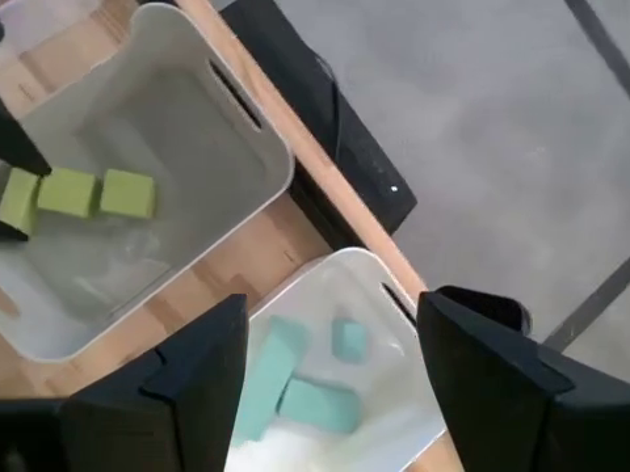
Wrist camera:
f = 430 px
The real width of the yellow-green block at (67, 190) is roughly 0.035 m.
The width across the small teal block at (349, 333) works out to 0.030 m.
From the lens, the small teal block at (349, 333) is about 0.352 m away.
